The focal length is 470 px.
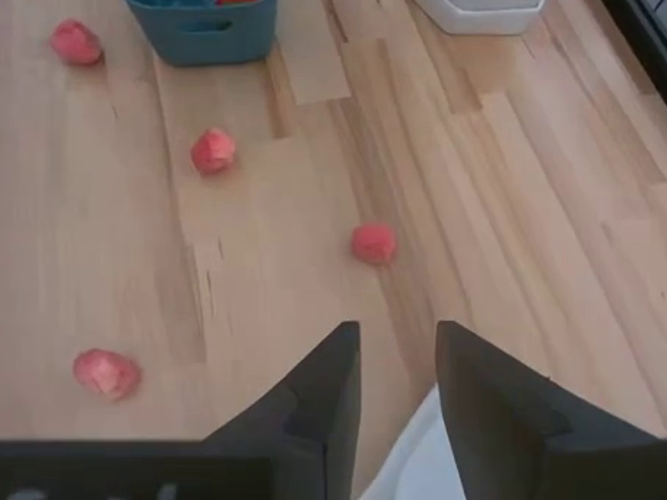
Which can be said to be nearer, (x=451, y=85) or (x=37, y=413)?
(x=37, y=413)

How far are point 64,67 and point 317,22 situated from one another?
189 millimetres

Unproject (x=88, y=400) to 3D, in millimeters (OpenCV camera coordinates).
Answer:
(-133, 82, 263)

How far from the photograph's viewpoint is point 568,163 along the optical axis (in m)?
0.34

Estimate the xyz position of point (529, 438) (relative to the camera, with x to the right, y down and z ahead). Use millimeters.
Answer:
(26, 25, 61)

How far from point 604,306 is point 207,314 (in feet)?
0.83

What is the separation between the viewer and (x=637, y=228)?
1.063 ft

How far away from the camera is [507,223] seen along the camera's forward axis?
12.56 inches

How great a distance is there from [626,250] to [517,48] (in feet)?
0.61

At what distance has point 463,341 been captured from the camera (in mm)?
91

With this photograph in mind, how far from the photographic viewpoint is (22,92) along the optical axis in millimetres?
339

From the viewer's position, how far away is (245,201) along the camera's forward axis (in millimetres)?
315

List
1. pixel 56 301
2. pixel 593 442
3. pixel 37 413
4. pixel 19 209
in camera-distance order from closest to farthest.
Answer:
pixel 593 442
pixel 37 413
pixel 56 301
pixel 19 209

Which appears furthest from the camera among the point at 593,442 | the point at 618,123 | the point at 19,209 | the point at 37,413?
the point at 618,123

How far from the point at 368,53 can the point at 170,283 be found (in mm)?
229

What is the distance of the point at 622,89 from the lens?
37.3 centimetres

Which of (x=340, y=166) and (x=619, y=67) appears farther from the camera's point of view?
(x=619, y=67)

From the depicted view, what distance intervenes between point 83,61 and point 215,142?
0.12 metres

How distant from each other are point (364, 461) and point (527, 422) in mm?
217

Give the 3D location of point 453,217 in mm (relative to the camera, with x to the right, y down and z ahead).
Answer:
(82, -22, 319)

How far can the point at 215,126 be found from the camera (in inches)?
13.26

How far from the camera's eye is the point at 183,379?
270 millimetres

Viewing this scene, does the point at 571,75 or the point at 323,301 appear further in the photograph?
the point at 571,75
